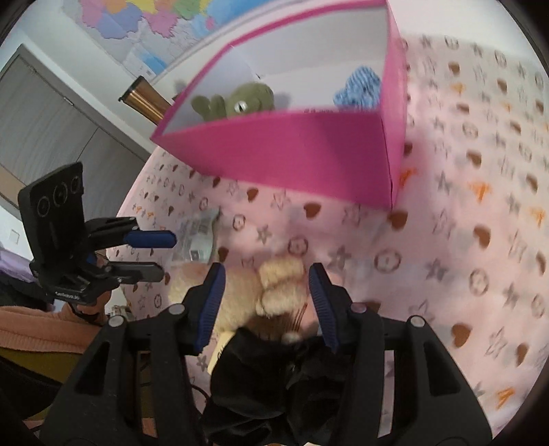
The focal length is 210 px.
Input: Which is farther away in this picture, the spot at pixel x=212, y=86 or the spot at pixel x=211, y=281? Reply in plain English.
Output: Between the spot at pixel x=212, y=86 and the spot at pixel x=211, y=281, the more distant from the lens is the spot at pixel x=212, y=86.
Input: How far apart, point to point, are the spot at pixel x=212, y=86 and the spot at pixel x=269, y=273? Reply in plain English.
Output: The distance separating the spot at pixel x=212, y=86 and the spot at pixel x=269, y=273 is roughly 31.2 cm.
Input: Depth of the spot at pixel x=269, y=273 minus depth of the spot at pixel x=366, y=135? Reply in plain English.
Output: Subtracting the depth of the spot at pixel x=366, y=135 from that of the spot at pixel x=269, y=273 gives 6.8 cm.
Input: Does the spot at pixel x=377, y=272 lie beyond 7 cm of the camera? Reply YES or NO.
Output: YES
Input: Not the pixel distance, the real one: how far is the spot at pixel x=113, y=204 from the spot at pixel x=366, y=135? Reply in plain English.
Output: The distance from the spot at pixel x=113, y=204 to the spot at pixel x=366, y=135 is 160.0 cm.
Input: Looking at this photo, what's the depth of the spot at pixel x=115, y=251? Reply in plain English.
Output: In this image, the depth of the spot at pixel x=115, y=251 is roughly 40.0 cm.
Input: The spot at pixel x=115, y=251 and the spot at pixel x=377, y=272: distance? Reply in plain English.
Output: As the crow flies, the spot at pixel x=115, y=251 to the spot at pixel x=377, y=272 is 51.3 cm.
Input: How much distance separates the camera from the spot at pixel x=113, y=204? Reply in plain English.
Output: The range from the camera to the spot at pixel x=113, y=204 is 121.0 cm.
